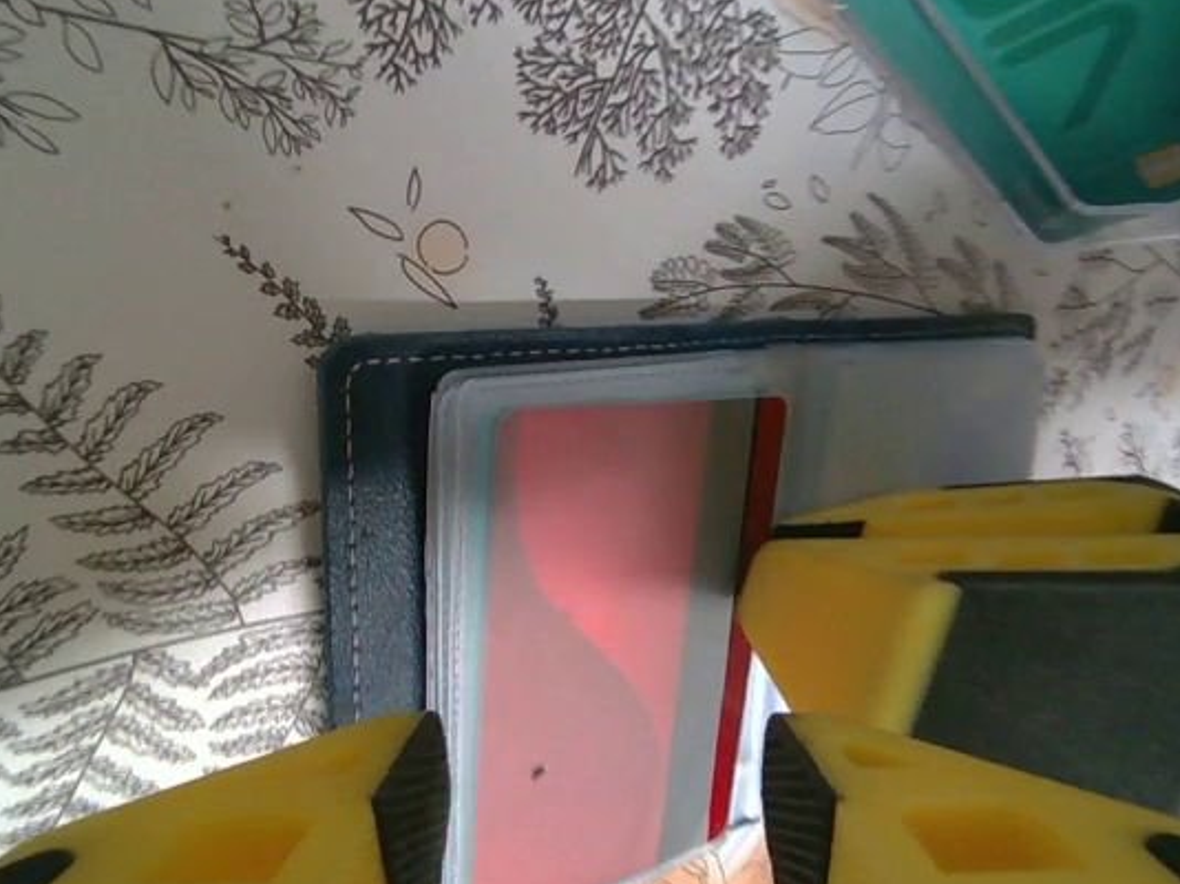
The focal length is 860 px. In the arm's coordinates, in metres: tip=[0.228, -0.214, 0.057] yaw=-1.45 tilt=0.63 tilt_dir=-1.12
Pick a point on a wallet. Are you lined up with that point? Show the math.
Wallet: pixel (372, 566)
Going straight down, the gripper lands at: (467, 632)
Gap right in the picture: about -0.011 m
Gap up in the picture: about 0.011 m
Picture right, in the arm's axes = (cos(yaw), sin(yaw)) = (cos(-1.45), sin(-1.45)) = (0.121, -0.993)
Picture up, in the arm's axes = (-sin(yaw), cos(yaw)) = (0.993, 0.121)
Move = gap right * picture right + gap up * picture up = -0.011 * (0.121, -0.993) + 0.011 * (0.993, 0.121) = (0.010, 0.012) m
New position = tip + move = (0.228, -0.214) + (0.010, 0.012) = (0.238, -0.202) m
Distance to move = sqrt(0.010^2 + 0.012^2) = 0.016 m
Lined up (within 0.02 m)? 0.016 < 0.02, so yes
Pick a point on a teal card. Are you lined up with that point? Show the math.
Teal card: pixel (1050, 60)
Going straight down, the gripper lands at: (467, 632)
Gap right in the picture: about 0.105 m
Gap up in the picture: about 0.080 m
Picture right, in the arm's axes = (cos(yaw), sin(yaw)) = (cos(-1.45), sin(-1.45)) = (0.121, -0.993)
Picture up, in the arm's axes = (-sin(yaw), cos(yaw)) = (0.993, 0.121)
Move = gap right * picture right + gap up * picture up = 0.105 * (0.121, -0.993) + 0.080 * (0.993, 0.121) = (0.092, -0.095) m
New position = tip + move = (0.228, -0.214) + (0.092, -0.095) = (0.320, -0.309) m
Distance to move = sqrt(0.092^2 + (-0.095)^2) = 0.132 m
Lined up (within 0.02 m)? 0.132 >= 0.02, so no
